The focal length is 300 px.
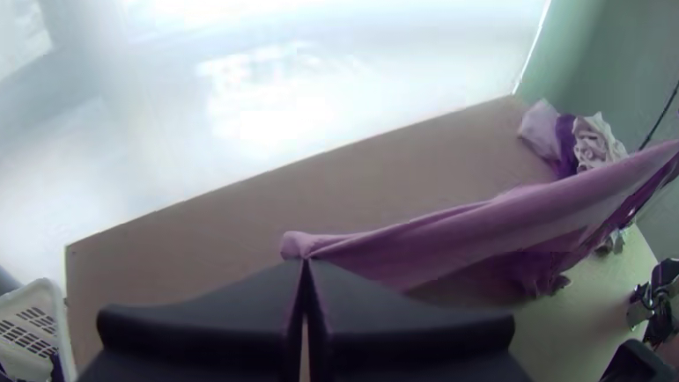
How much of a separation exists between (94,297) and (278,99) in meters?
0.497

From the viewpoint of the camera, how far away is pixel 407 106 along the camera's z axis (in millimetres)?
808

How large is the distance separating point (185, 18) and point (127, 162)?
0.303 meters

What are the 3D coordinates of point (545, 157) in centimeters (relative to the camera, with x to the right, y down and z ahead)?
(50.6, -7.6, 61.4)

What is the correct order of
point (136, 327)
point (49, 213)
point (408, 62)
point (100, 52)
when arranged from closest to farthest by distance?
point (136, 327), point (100, 52), point (49, 213), point (408, 62)

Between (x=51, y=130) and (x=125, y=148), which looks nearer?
(x=51, y=130)

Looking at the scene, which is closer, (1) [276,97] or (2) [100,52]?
(2) [100,52]

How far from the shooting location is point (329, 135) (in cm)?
73.8

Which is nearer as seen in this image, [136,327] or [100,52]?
[136,327]

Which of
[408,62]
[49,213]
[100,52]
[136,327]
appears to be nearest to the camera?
[136,327]

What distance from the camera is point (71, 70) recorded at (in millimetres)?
305

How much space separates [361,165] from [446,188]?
0.160 metres

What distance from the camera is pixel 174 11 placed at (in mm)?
351

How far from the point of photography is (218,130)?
1.846 ft

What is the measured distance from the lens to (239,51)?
464 millimetres

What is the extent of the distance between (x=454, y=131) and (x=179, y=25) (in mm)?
571

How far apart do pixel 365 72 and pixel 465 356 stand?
0.674 metres

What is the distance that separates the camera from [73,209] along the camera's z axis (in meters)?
0.470

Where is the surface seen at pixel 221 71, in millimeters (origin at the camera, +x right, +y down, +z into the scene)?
(-203, -211, 475)

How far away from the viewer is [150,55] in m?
0.379

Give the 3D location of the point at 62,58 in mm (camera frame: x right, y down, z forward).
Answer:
(-412, -204, 282)

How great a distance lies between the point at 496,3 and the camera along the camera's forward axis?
66.5 centimetres

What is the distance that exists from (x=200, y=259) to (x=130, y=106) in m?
0.292
